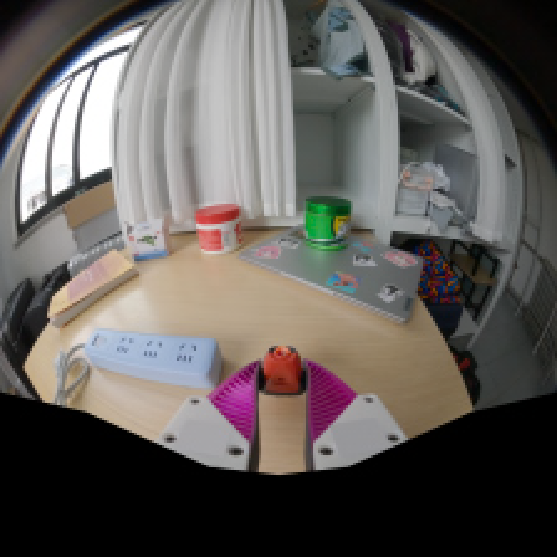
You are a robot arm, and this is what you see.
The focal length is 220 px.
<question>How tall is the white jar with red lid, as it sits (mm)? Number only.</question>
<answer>91</answer>
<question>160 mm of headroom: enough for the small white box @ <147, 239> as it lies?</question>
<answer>Yes.</answer>
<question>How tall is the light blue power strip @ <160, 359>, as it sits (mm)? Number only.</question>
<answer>34</answer>
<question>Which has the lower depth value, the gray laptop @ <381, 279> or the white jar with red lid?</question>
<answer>gray laptop</answer>
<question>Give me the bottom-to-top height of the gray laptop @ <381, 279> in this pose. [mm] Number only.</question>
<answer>21</answer>
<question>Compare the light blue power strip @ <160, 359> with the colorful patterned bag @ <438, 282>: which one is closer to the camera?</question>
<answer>light blue power strip</answer>
